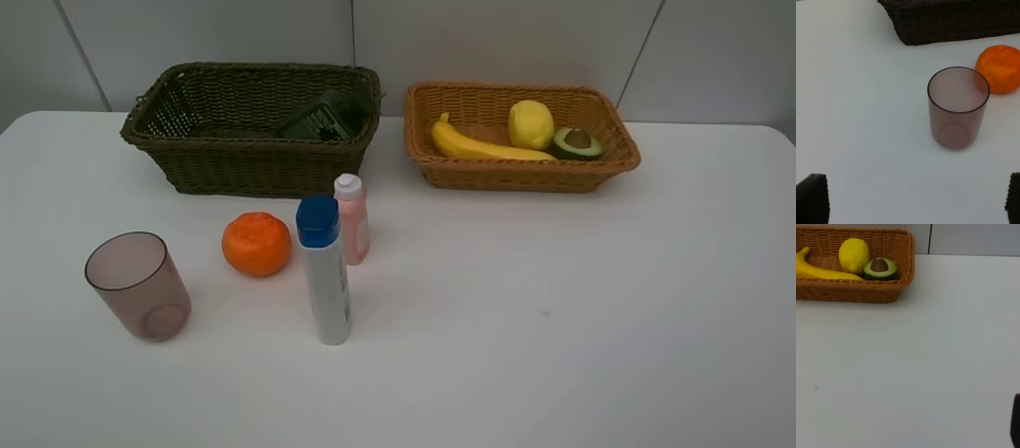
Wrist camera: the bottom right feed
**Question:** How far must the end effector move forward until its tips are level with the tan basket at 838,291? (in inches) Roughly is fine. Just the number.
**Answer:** 16

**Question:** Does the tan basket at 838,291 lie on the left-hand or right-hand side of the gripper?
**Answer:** left

